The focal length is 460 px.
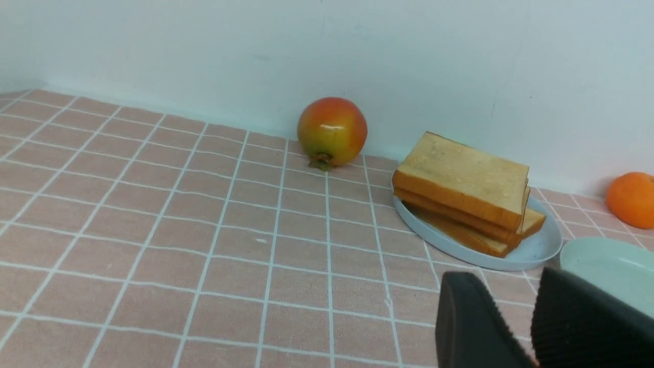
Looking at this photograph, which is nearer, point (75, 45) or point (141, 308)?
point (141, 308)

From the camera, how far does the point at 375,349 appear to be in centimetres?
32.1

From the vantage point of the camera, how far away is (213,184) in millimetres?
444

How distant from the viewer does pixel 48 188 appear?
0.382 m

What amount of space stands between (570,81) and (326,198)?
0.323 metres

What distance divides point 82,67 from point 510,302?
50.6 cm

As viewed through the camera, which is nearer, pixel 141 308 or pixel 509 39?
pixel 141 308

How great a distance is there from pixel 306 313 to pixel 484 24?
1.202 ft

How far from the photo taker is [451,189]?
16.60 inches

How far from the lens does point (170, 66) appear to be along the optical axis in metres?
0.520

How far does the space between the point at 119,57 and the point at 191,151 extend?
0.140m

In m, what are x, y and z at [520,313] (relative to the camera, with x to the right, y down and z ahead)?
(0.162, 0.105, 0.394)

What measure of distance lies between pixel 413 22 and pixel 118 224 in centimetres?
35.6

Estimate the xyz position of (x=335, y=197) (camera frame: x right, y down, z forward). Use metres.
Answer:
(0.006, 0.008, 0.479)

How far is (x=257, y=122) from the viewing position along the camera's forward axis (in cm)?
56.2

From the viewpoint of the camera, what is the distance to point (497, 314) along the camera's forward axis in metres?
0.090

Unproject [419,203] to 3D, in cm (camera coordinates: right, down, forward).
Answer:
(8.7, 1.3, 44.3)

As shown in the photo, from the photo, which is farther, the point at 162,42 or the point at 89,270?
the point at 162,42

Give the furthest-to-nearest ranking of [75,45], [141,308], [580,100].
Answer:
[580,100] > [75,45] > [141,308]

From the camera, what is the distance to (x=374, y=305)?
359 mm

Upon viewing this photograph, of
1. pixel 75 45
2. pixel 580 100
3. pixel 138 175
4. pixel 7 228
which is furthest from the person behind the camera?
pixel 580 100

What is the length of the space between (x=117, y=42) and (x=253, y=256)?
30.4cm

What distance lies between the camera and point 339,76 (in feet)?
1.744
